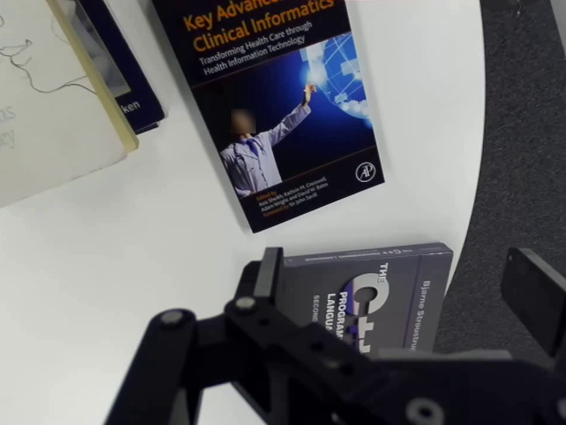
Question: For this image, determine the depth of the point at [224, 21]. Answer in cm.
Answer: About 33.7 cm

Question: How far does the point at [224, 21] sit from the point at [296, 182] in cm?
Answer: About 15.8 cm

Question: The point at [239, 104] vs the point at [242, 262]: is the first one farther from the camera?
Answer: No

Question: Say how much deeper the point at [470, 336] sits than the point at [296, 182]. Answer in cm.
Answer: About 126.1 cm

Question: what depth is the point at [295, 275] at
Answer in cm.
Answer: About 44.1 cm

